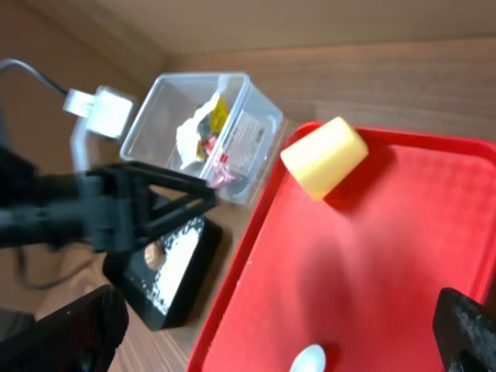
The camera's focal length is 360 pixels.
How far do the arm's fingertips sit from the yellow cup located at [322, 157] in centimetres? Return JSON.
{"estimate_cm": 31.1}
